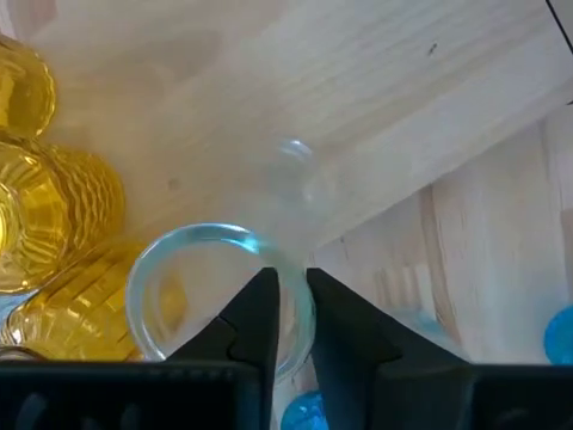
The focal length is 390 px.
the spot at pixel (430, 20) depth (from camera): 22 centimeters
viewer distance to the spot at pixel (1, 43): 18 centimeters
depth to the spot at pixel (262, 122): 23 centimeters
the spot at pixel (499, 207)/the spot at pixel (45, 198) farther from lens: The spot at pixel (499, 207)
Distance (the spot at pixel (499, 207), the spot at pixel (321, 71)): 16 centimeters
the spot at pixel (51, 380) z distance from camera: 3 centimeters
